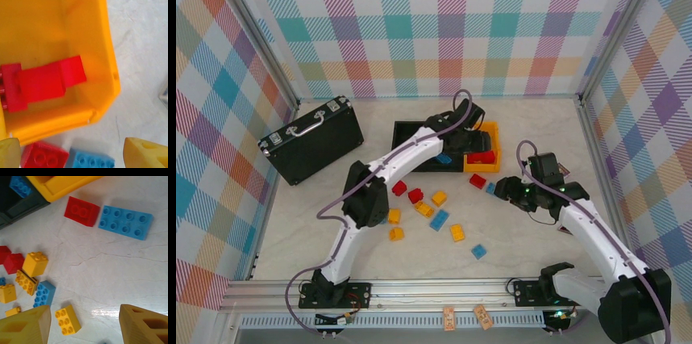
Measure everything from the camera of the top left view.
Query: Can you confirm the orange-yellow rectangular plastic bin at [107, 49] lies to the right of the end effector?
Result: Yes
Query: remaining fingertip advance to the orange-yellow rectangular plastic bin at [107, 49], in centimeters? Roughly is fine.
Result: 10
